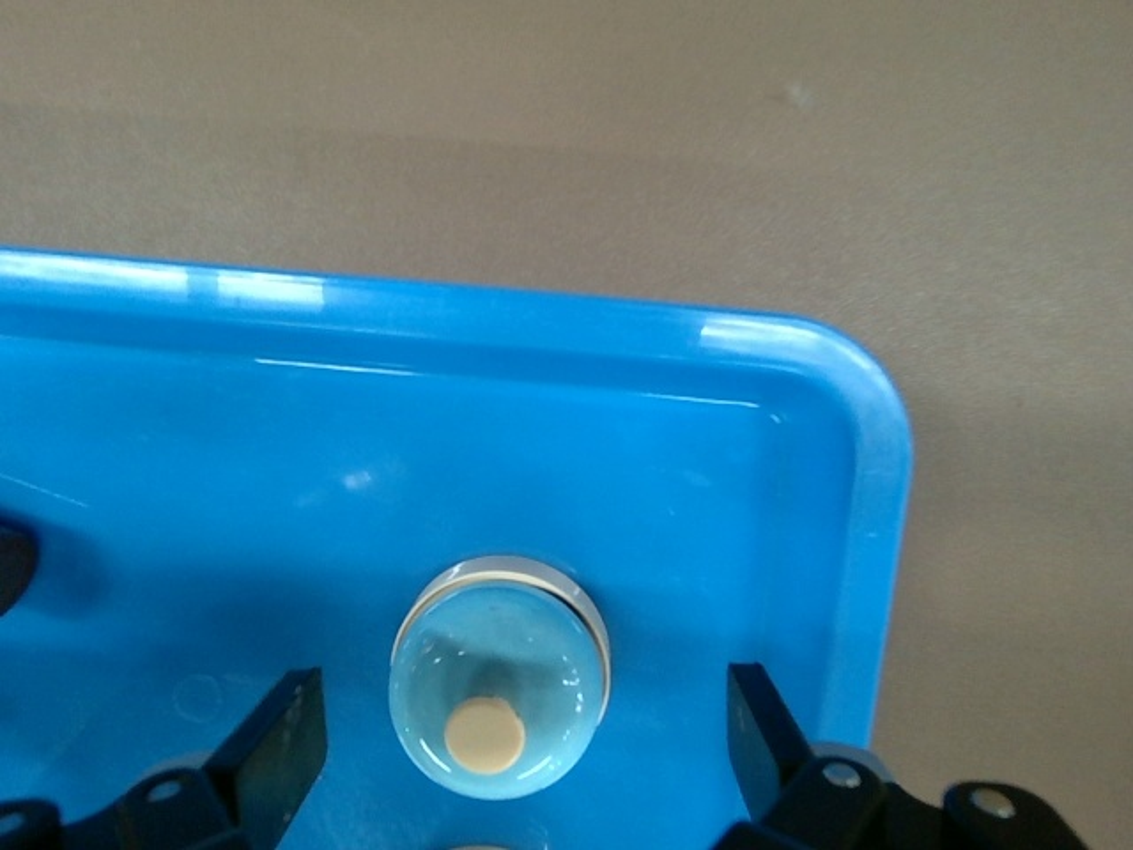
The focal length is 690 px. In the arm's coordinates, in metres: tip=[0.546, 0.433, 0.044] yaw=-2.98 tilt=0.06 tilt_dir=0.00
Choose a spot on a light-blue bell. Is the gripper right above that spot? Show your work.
Light-blue bell: at (501, 691)
Where the gripper would land: (530, 656)
Error right in the picture ≈ -0.006 m
Error up in the picture ≈ -0.007 m
Picture right, in the arm's axes = (cos(yaw), sin(yaw)) = (cos(-2.98), sin(-2.98)) = (-0.987, -0.161)
Picture up, in the arm's axes = (-sin(yaw), cos(yaw)) = (0.161, -0.987)
Move = error right * picture right + error up * picture up = -0.006 * (-0.987, -0.161) + (-0.007) * (0.161, -0.987) = (0.005, 0.008) m
Target = tip + move = (0.546, 0.433) + (0.005, 0.008) = (0.551, 0.441) m
Length of the move = sqrt(0.005^2 + 0.008^2) = 0.009 m
Lined up (within 0.02 m)? 0.009 < 0.02, so yes
